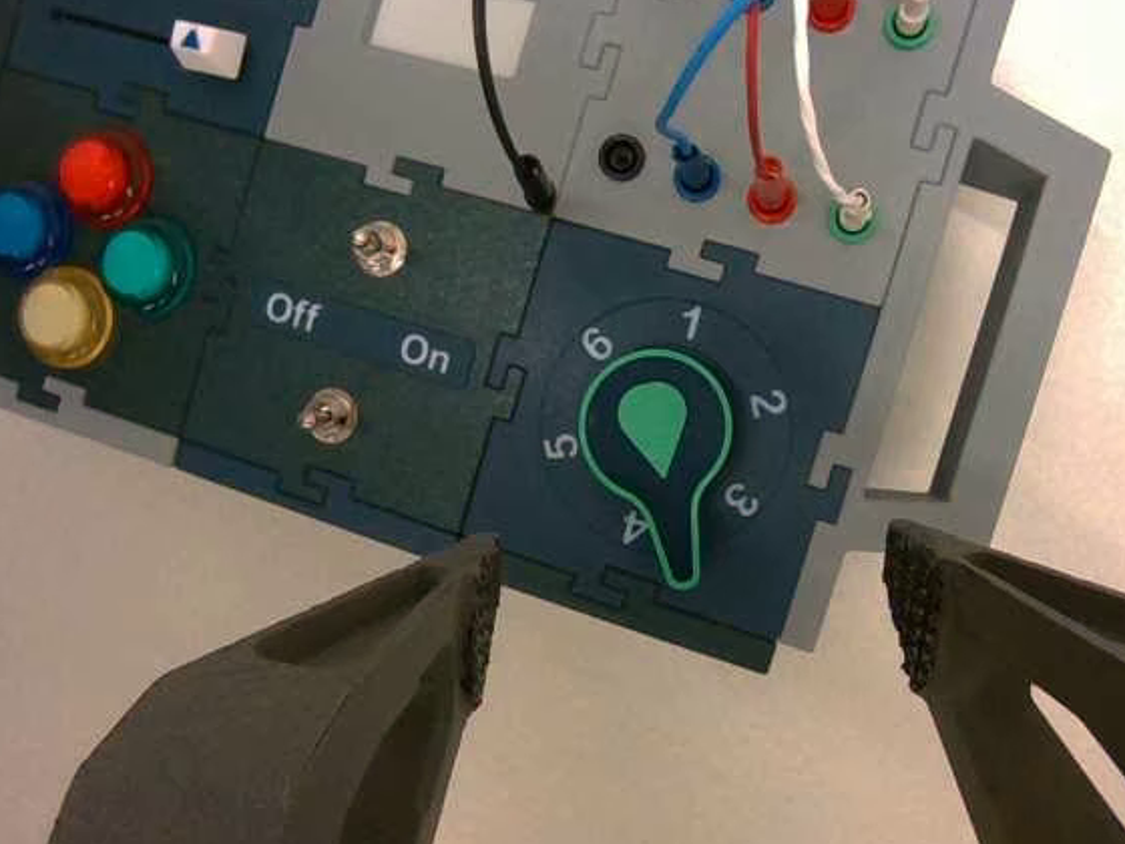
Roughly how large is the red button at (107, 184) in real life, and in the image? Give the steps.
Real size ~ 2.8 cm
Edge pixels: (95, 136), (118, 225)
Size in pixels = sqrt((118 - 95)**2 + (225 - 136)**2) = 92 px
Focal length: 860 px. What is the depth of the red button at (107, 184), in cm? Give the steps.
Depth = focal length * real size / size in pixels = 860 * 2.8 / 92 = 26.2 cm
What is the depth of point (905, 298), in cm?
23.9
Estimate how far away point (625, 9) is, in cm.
25.3
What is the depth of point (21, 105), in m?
0.283
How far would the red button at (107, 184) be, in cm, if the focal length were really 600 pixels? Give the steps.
Depth = focal length * real size / size in pixels = 600 * 2.8 / 92 = 18.3 cm
